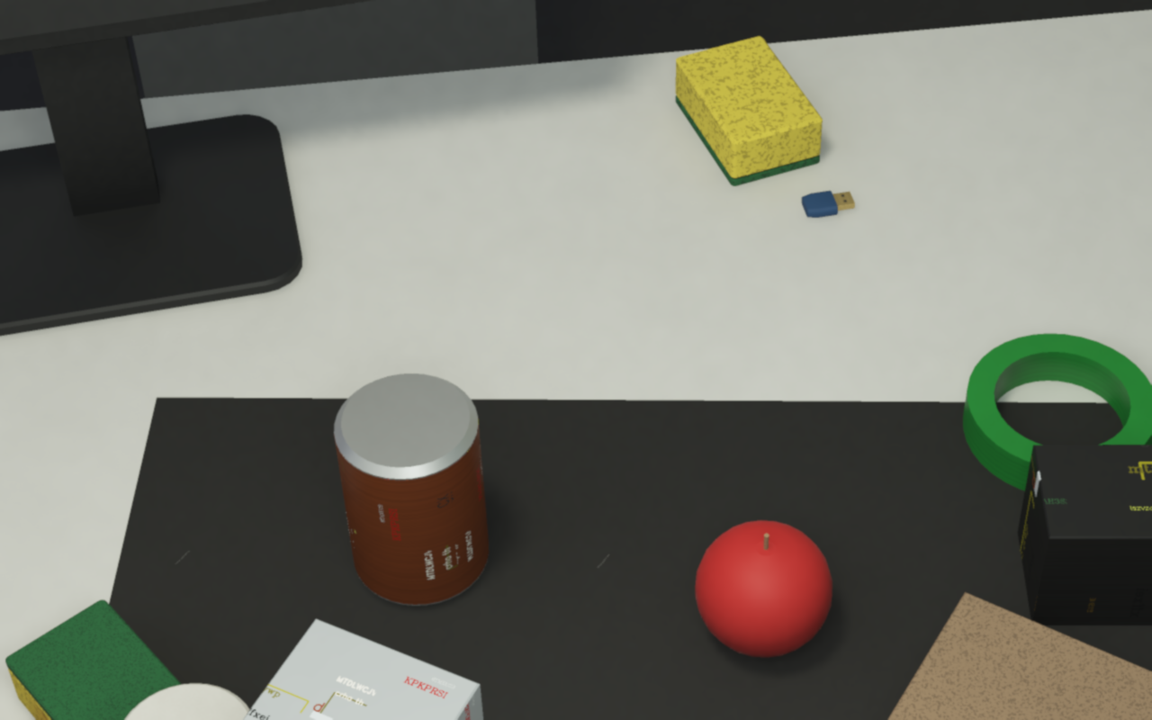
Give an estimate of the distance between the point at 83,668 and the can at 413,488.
19.1cm.
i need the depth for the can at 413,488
110.6cm.
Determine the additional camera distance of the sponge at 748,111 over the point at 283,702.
49.8cm.
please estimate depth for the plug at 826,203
138.7cm.
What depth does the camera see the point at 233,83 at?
241.8cm.
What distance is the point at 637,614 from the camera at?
117.0cm.
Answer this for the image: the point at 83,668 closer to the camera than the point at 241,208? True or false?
True.
